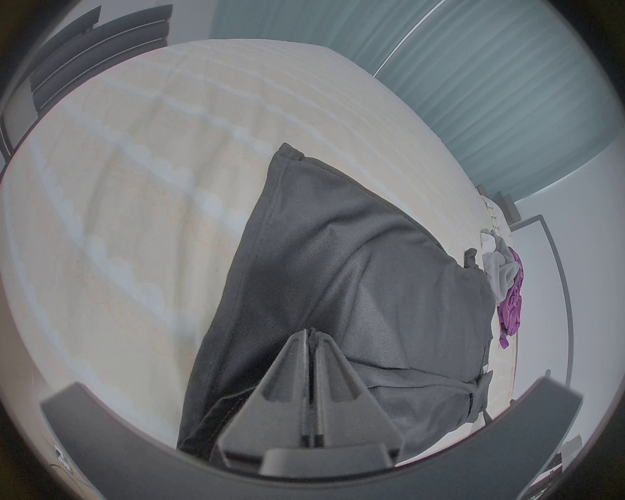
does the point at [368, 187] sit closer to the lens than the point at [280, 307] does
Answer: nope
Find the distance between the point at [365, 140] and the point at [390, 147]. In cm, please. Round it.
Answer: Roughly 8 cm.
Distance from the point at [368, 187] to the point at [377, 185] in cm? Round it.
Answer: 2 cm or so.
Estimate the real-world distance between the point at [397, 255] and the point at [374, 377]. In cm, please. Round it.
Answer: About 12 cm apart.
The point at [390, 147] closer than 50 cm to the lens?
Answer: yep
I want to know how far the point at [365, 140] is from the camera. In cm, please. Round it.
Answer: About 24 cm from the camera.
